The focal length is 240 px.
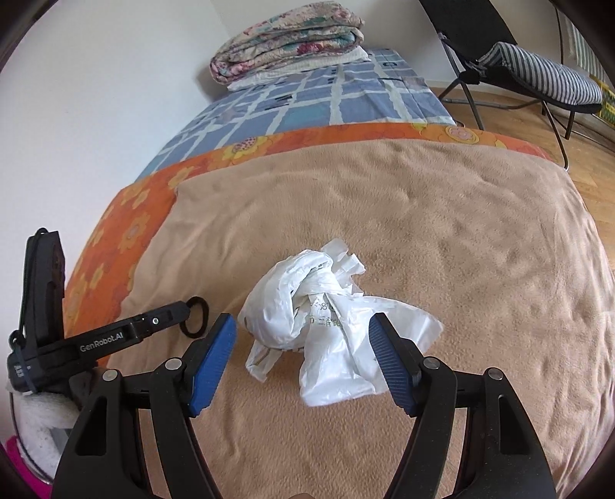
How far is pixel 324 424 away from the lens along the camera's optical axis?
0.436 ft

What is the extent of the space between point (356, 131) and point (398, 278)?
272 mm

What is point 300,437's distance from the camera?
13.1 cm

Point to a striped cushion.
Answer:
(538, 73)

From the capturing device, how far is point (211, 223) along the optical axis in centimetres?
27.7

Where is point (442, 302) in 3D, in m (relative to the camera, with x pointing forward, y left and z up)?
(0.155, -0.107, -0.036)

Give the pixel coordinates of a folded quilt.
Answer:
(288, 42)

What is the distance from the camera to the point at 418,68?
39.84 inches

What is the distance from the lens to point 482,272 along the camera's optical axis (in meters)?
0.155

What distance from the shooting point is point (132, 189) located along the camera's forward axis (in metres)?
0.565

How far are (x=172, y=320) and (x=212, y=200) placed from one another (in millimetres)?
189

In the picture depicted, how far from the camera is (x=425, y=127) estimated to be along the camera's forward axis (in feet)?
1.025

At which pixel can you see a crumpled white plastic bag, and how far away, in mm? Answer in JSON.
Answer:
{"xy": [327, 319], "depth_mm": 135}

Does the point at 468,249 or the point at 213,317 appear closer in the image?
the point at 468,249

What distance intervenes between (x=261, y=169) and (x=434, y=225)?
23.1cm

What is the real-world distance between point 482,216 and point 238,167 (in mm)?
326

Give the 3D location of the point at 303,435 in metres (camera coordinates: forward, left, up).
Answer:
(0.132, -0.001, -0.127)

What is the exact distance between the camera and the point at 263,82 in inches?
34.45

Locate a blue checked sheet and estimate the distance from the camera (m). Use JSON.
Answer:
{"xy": [308, 104], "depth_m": 0.530}

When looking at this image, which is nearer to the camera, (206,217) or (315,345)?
(315,345)

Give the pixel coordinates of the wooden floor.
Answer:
(600, 173)

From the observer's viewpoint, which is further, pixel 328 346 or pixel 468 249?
pixel 468 249
